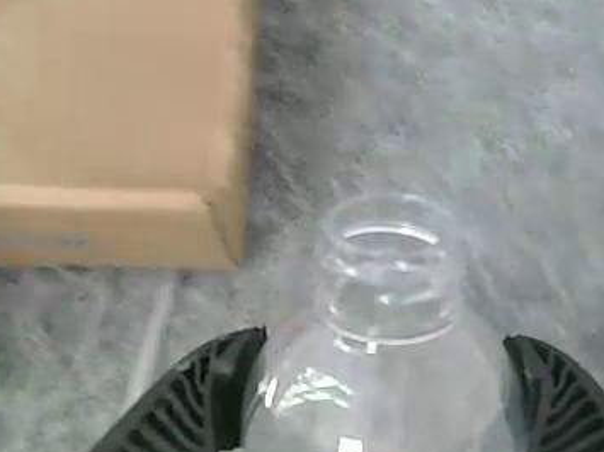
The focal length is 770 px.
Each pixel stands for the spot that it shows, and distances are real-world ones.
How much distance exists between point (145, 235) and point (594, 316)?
0.131m

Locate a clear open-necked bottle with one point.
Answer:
(380, 383)

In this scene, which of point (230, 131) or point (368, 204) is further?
point (368, 204)

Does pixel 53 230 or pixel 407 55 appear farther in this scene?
pixel 407 55

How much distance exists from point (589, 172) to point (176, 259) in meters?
0.132

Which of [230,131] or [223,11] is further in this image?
[223,11]

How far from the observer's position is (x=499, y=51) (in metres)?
0.259

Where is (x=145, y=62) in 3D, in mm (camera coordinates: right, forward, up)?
(-51, 262, 54)

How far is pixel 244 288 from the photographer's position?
23.3 centimetres

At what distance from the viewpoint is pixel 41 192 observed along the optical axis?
0.603 ft

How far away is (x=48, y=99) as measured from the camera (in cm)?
25.8

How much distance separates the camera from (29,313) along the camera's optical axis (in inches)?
9.16

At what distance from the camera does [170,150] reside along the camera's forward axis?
24.8 cm

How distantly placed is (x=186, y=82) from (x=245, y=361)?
14.9 centimetres

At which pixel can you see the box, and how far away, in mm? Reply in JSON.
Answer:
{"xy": [48, 43], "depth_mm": 267}

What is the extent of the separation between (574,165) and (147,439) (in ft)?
0.590

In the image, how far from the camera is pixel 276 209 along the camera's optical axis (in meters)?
0.243

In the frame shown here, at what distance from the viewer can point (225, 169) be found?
19.1 cm

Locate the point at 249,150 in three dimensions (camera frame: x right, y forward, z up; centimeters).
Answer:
(-1.6, 24.0, 2.3)
